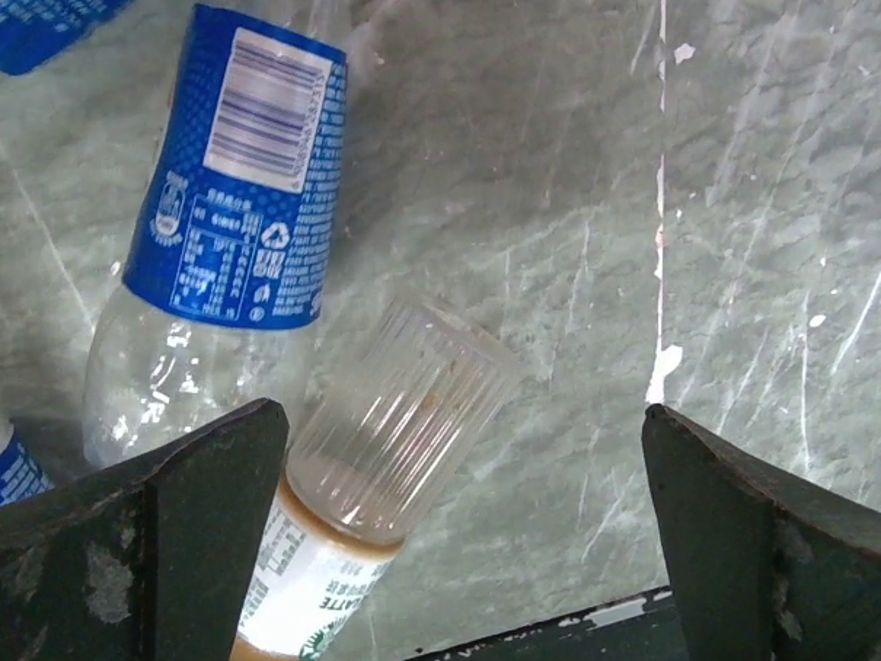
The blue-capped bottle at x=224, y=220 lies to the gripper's left.
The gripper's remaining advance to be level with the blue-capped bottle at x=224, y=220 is 4.0 cm.
